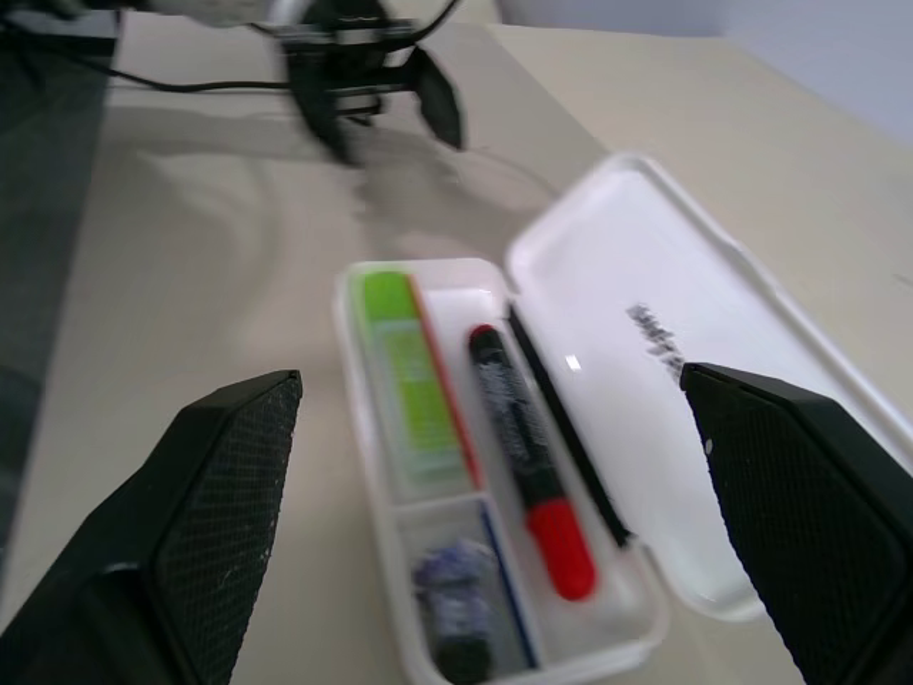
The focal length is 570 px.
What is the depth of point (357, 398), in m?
0.25
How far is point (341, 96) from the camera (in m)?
0.32
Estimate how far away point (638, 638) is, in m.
0.19
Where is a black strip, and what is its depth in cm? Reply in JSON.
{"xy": [578, 453], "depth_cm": 23.6}
